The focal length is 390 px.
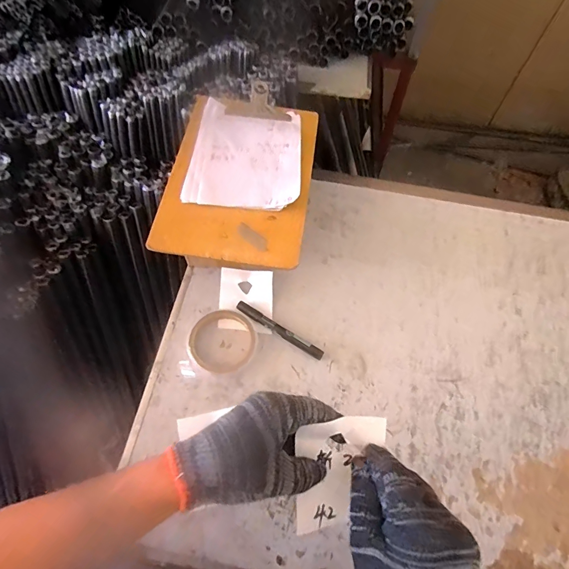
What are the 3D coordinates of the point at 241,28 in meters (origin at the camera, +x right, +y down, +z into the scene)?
(-0.090, -0.532, 0.803)

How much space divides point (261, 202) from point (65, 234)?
411 mm

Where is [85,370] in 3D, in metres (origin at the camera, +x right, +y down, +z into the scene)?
(-0.389, 0.168, 0.756)

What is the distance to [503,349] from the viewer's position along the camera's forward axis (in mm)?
555

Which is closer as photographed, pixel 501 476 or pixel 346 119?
pixel 501 476

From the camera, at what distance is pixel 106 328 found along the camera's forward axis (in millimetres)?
773

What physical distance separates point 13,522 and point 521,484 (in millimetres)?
530

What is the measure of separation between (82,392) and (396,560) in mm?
692

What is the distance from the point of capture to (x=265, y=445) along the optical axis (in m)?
0.290

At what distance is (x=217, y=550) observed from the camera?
16.94 inches

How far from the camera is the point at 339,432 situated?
0.329 m

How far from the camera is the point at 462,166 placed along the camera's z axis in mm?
1813

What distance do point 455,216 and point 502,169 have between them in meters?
1.354

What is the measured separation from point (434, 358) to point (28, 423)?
702 mm

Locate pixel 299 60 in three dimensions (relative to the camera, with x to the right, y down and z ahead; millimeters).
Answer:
(32, -477, 823)

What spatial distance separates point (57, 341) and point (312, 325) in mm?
476

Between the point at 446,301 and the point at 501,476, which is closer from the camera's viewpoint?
the point at 501,476

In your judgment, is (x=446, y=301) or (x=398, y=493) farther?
(x=446, y=301)

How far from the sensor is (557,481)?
0.483 m

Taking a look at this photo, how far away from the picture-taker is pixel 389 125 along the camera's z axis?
1.047m

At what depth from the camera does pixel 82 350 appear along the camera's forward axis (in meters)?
0.746

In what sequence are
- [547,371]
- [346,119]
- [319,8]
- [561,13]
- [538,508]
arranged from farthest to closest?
1. [561,13]
2. [346,119]
3. [319,8]
4. [547,371]
5. [538,508]

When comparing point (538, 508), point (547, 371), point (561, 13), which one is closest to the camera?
point (538, 508)
